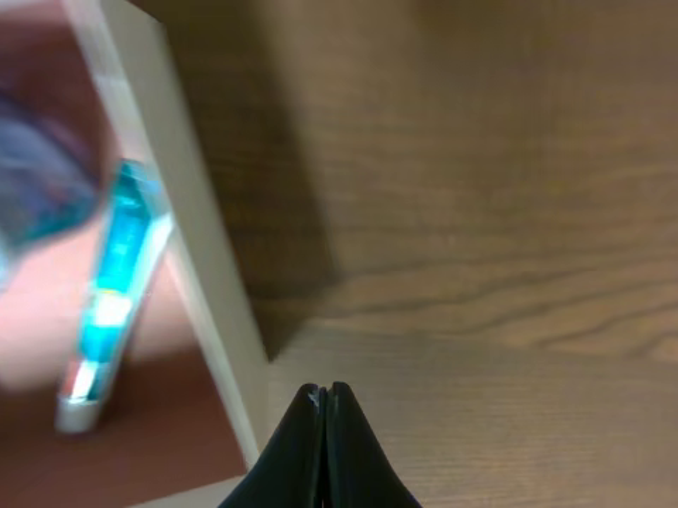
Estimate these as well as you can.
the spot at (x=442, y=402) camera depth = 291 mm
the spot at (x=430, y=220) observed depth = 250 mm
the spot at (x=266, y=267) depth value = 245 mm
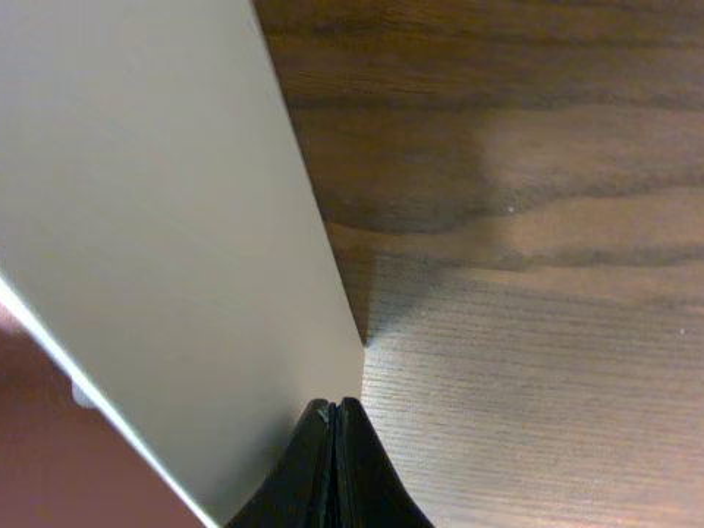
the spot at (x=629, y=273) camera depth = 146 mm
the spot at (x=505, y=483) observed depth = 230 mm
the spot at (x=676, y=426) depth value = 191 mm
